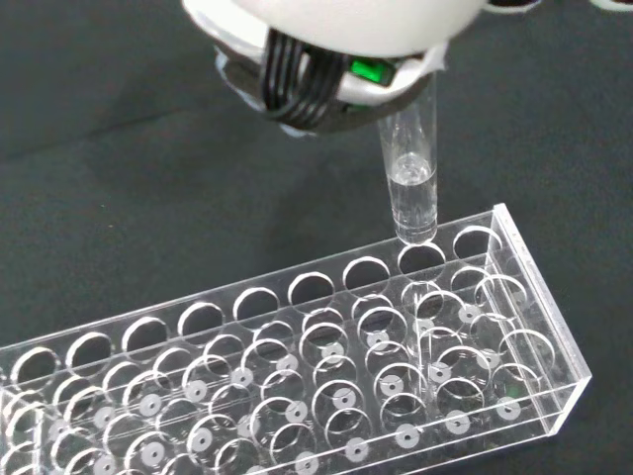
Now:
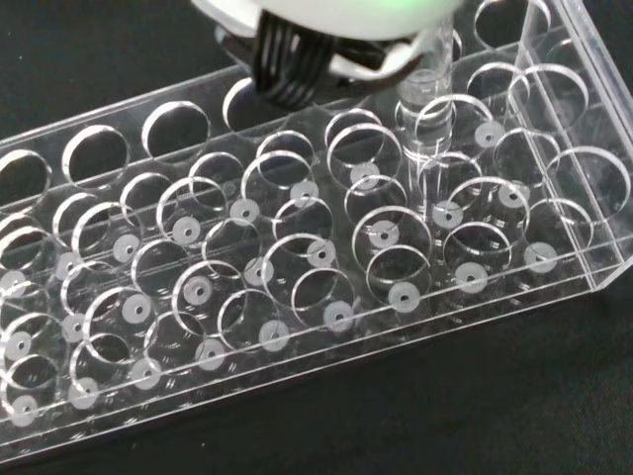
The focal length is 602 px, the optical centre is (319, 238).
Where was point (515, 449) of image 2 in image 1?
out of view
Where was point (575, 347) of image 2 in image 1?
out of view
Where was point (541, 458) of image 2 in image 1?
out of view
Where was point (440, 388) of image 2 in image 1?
out of view
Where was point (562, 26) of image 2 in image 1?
[508, 246]
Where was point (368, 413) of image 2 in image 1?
out of view
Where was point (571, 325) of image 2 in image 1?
[533, 458]
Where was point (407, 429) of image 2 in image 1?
out of view
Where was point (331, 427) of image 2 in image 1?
out of view
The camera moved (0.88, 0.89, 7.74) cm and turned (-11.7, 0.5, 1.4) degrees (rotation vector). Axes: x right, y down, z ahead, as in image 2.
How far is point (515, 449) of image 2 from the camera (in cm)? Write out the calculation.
In image 1: out of view, so can't triangulate
Estimated depth ~ 18.9 cm
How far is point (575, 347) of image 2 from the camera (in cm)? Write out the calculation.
In image 1: out of view, so can't triangulate
Estimated depth ~ 19.6 cm
